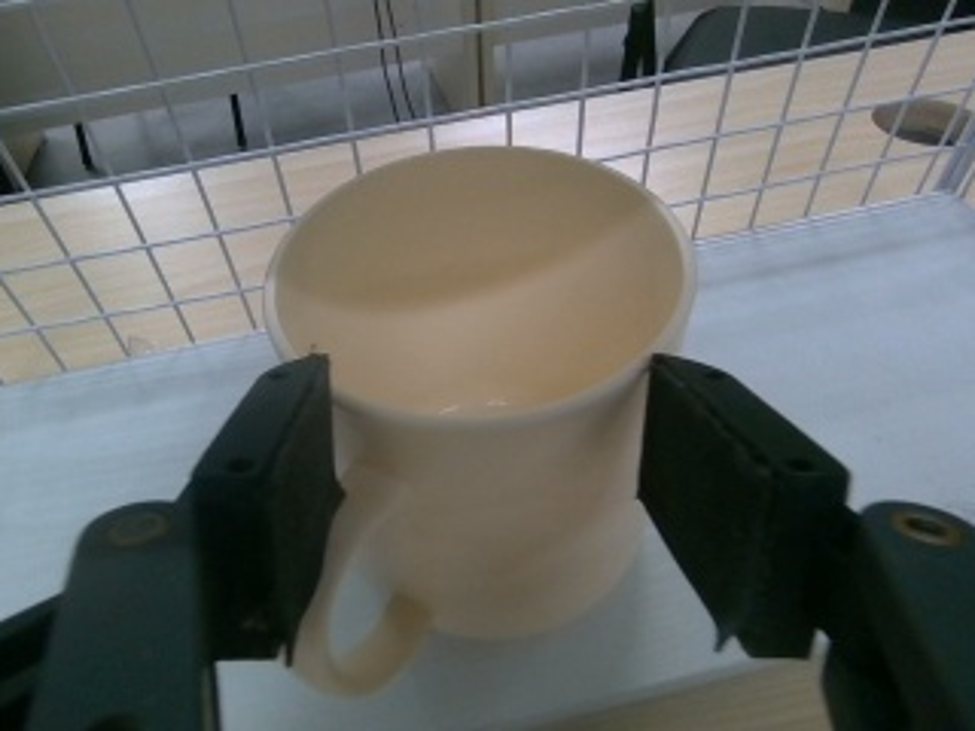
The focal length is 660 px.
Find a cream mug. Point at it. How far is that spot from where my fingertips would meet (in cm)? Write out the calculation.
Where the fingertips would meet: pixel (483, 409), depth: about 11.4 cm
Cream mug: pixel (482, 275), depth: about 18.1 cm
Forward = object depth - fingertip depth = 18.1 - 11.4 = 6.7 cm
Right of the fingertips: about 0.6 cm
Down from the fingertips: about -3.2 cm
Straight-line distance = sqrt(forward^2 + right^2 + down^2) = sqrt(6.7^2 + 0.6^2 + (-3.2)^2) = 7.4 cm
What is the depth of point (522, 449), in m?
0.09
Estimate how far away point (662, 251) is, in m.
0.13
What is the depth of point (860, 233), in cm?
26.0
